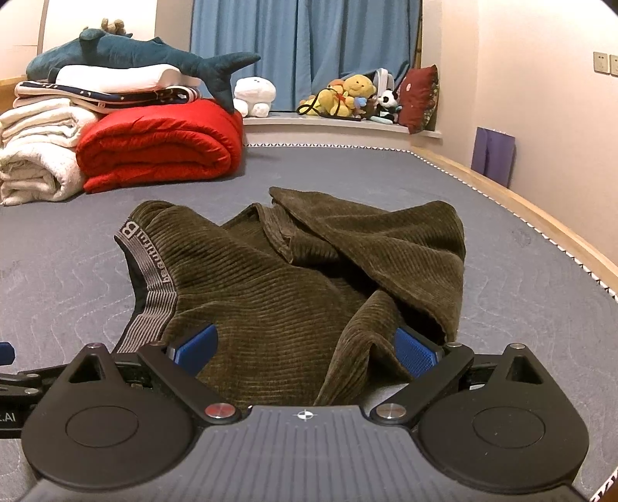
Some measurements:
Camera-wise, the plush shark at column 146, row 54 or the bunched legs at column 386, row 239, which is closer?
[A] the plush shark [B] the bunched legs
B

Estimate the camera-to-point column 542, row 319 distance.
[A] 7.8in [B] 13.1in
B

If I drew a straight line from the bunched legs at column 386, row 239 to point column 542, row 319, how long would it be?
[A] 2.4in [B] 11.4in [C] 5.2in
B

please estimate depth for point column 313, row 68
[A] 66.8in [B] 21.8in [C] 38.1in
A

